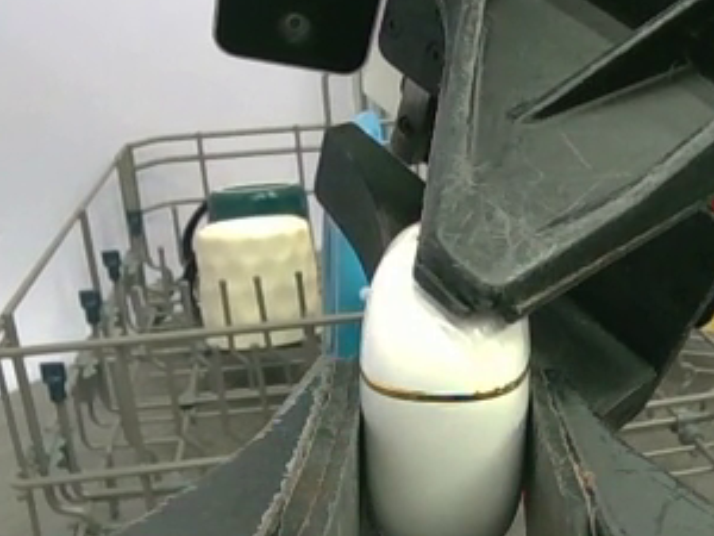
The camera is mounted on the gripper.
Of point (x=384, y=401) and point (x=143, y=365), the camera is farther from point (x=143, y=365).
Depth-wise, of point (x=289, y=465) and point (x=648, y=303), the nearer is point (x=289, y=465).
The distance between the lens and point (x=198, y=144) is 88.1 cm.
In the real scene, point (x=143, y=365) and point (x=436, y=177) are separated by 67.4 cm, point to point.
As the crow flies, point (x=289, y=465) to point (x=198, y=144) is 80.4 cm.
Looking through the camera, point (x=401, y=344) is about 11.6 cm away.
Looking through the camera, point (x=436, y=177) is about 12.1 cm away.
